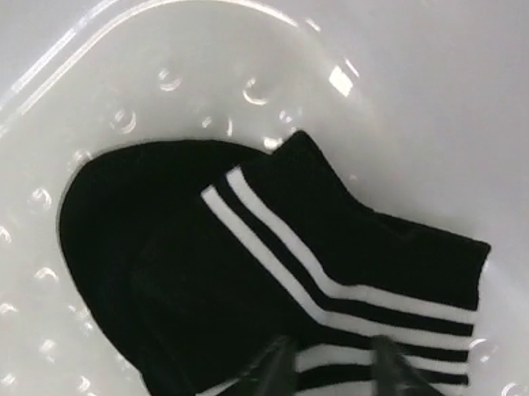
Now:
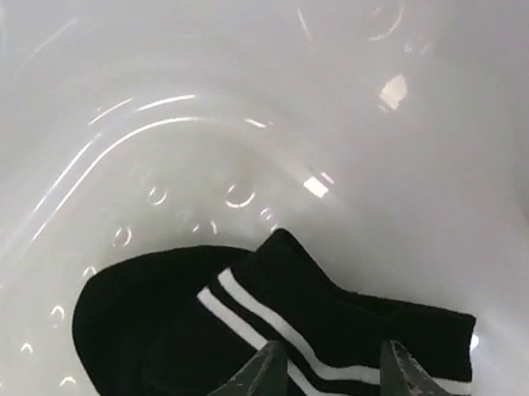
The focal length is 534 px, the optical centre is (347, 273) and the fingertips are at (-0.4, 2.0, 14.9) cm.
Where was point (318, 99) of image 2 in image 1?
out of view
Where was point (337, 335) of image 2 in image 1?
[348, 251]
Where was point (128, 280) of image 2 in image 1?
[126, 170]
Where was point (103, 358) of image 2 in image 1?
[89, 253]
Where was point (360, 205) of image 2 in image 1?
[388, 113]
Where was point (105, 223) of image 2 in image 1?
[105, 103]
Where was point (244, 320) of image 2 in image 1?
[251, 228]
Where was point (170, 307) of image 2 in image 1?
[170, 202]
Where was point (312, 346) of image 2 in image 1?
[321, 261]
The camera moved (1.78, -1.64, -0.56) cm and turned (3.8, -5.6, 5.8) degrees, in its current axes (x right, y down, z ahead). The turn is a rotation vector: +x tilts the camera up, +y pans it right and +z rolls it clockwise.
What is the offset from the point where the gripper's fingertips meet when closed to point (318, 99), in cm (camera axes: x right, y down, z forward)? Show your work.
In image 1: out of view, so can't triangulate
Depth ≈ 14.9 cm
Right of the camera = (x - centre x) · depth / focal length = (318 - 347) · 14.9 / 534 = -0.8 cm
Down from the camera = (y - centre y) · depth / focal length = (99 - 273) · 14.9 / 534 = -4.9 cm
Offset = (right, down, depth) - fingertips = (-0.8, -4.9, 14.9) - (-0.4, 2.0, 14.9) = (-0.4, -6.9, 0.0) cm
Between the fingers? no
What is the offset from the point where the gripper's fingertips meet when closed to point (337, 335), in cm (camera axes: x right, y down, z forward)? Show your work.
In image 1: (348, 251)
Lens distortion: small
Without the rotation = (348, 251) rotated by (-3.8, 5.6, -5.8) degrees = (400, 284)
Shift in x = 400 - 337 = 63 px
Pixels from centre = 400 - 347 = 53 px
Depth = (focal length · move right - pixels from centre · move ahead) / shift = (534 · 1.78 - 53 · (-0.56)) / 63 = (950.52 - (-29.68)) / 63 = 980.2 / 63 = 15.6 cm
Right of the camera = (x - centre x) · depth / focal length = (337 - 347) · 15.6 / 534 = -0.3 cm
Down from the camera = (y - centre y) · depth / focal length = (335 - 273) · 15.6 / 534 = 1.8 cm
Offset = (right, down, depth) - fingertips = (-0.3, 1.8, 15.6) - (-0.4, 2.0, 14.9) = (0.1, -0.2, 0.7) cm
Between the fingers? maybe
